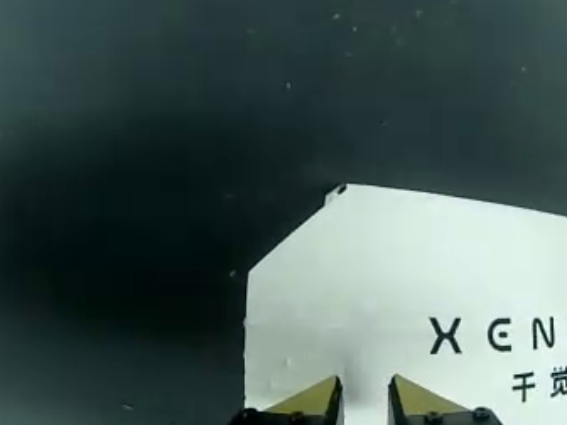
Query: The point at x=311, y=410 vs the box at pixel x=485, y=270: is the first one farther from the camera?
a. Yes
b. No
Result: b
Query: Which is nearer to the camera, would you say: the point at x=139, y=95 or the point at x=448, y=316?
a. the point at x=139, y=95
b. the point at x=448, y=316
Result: b
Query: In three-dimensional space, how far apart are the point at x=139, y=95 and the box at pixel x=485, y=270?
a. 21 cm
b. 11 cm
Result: a
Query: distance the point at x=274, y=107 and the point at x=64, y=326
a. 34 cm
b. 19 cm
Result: b
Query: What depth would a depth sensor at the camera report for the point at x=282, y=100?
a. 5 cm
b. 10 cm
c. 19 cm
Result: c
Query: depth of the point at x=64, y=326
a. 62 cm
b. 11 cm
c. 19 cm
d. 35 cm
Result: c
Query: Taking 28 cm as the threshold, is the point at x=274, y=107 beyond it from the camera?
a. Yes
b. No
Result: b
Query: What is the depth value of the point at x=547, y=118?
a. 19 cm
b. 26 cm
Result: a
